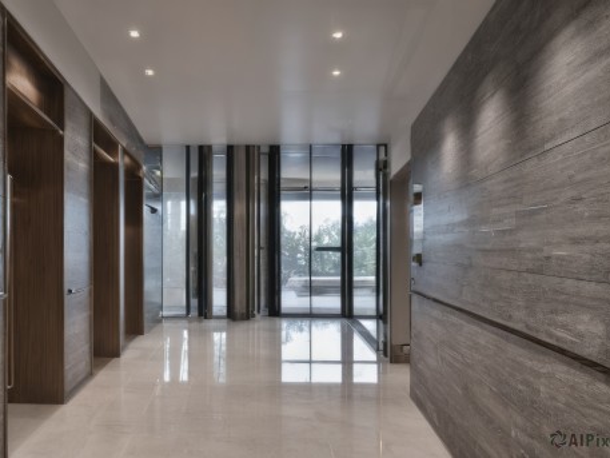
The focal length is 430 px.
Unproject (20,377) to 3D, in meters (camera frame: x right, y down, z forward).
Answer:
(-2.66, 1.39, 3.78)

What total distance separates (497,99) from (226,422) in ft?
10.5

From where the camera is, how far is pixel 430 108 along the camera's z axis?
412cm

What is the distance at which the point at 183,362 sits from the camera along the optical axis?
17.9 feet

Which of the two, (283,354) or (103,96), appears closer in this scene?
(103,96)

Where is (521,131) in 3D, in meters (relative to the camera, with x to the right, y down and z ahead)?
(1.13, -0.51, 2.33)

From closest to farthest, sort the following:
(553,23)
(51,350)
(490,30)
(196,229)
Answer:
(553,23) → (490,30) → (51,350) → (196,229)

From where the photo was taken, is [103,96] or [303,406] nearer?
[303,406]

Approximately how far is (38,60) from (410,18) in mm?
3029

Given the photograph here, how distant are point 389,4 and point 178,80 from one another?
2539 mm

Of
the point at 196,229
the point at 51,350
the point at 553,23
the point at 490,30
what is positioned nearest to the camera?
the point at 553,23

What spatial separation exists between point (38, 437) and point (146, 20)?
349cm

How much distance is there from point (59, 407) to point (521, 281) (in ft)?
12.9

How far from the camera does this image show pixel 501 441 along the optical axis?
245 centimetres

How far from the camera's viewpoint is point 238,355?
19.1 feet

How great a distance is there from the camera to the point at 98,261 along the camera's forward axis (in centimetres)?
559

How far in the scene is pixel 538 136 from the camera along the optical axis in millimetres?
2165

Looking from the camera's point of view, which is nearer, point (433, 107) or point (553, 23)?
point (553, 23)

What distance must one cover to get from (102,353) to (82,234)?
220cm

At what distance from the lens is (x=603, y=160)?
1.70 meters

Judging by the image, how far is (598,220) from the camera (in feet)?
5.67

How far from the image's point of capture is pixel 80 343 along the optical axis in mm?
4261

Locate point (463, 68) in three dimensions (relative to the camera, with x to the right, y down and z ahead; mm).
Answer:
(1187, -1207, 3321)
